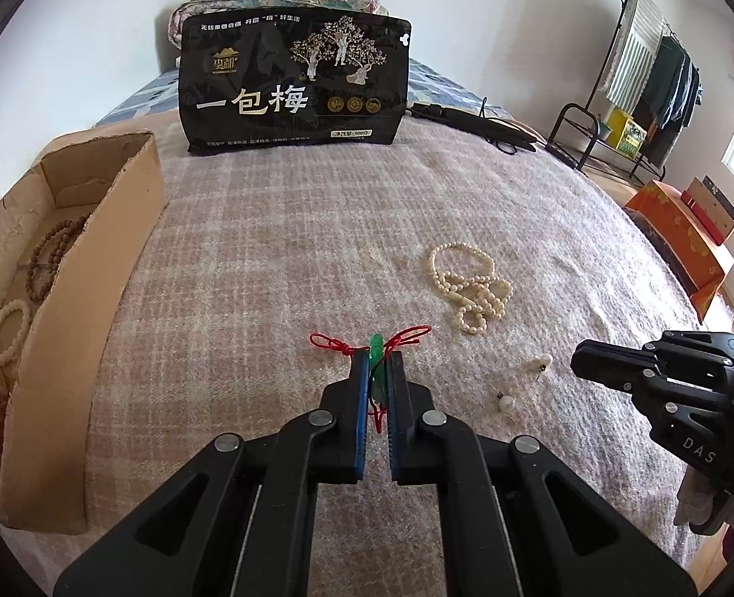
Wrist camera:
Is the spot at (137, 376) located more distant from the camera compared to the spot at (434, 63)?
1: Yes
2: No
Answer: 2
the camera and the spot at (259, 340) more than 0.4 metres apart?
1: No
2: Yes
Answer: 1
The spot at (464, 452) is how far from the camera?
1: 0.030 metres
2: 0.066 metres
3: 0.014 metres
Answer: 2
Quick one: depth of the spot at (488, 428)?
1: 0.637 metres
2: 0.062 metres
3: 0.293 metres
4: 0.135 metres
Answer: 4
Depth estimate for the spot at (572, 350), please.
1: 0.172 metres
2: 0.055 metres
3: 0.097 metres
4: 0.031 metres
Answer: 1
